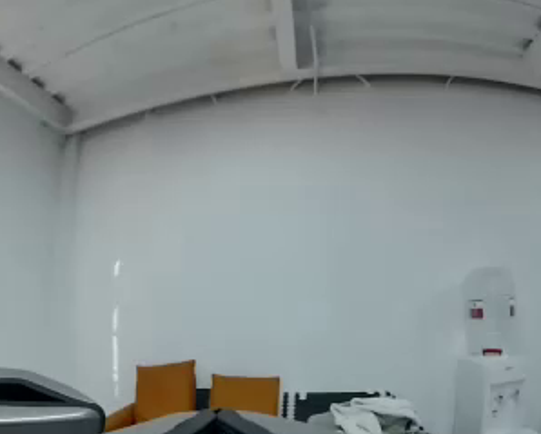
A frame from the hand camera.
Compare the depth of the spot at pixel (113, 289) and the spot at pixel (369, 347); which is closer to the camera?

the spot at pixel (369, 347)

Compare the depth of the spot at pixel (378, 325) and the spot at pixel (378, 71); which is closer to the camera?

the spot at pixel (378, 325)

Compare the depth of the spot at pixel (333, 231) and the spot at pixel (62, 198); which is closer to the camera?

the spot at pixel (333, 231)

